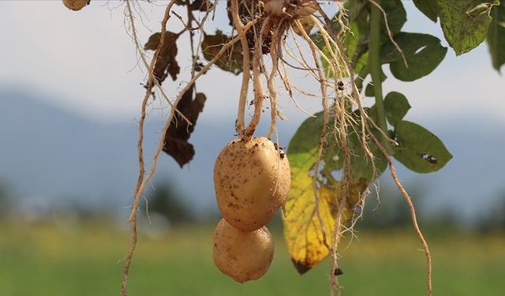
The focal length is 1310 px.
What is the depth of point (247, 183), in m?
1.05
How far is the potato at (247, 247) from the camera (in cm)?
109.4
